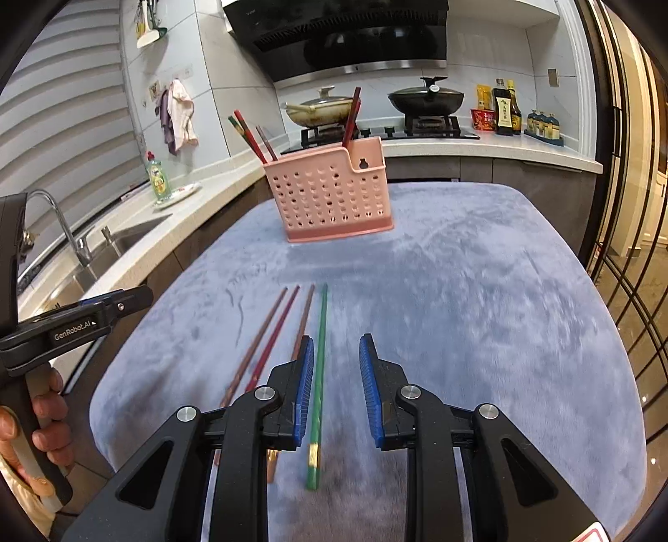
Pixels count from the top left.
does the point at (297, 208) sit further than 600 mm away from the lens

nope

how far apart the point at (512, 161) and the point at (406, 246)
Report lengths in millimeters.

669

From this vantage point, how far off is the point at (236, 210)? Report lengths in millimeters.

719

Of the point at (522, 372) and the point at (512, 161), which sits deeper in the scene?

point at (512, 161)

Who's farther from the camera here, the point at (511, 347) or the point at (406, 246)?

point at (406, 246)

